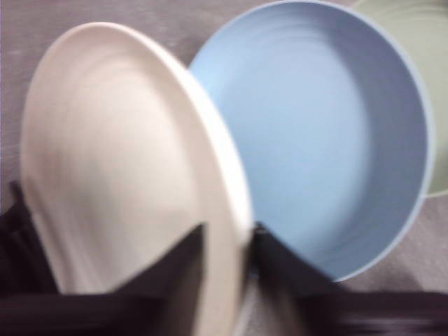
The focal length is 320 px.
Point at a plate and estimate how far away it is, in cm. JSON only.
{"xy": [319, 98], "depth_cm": 22.6}
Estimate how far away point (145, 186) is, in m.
0.171
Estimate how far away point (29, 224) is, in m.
0.203
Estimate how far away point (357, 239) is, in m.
0.204
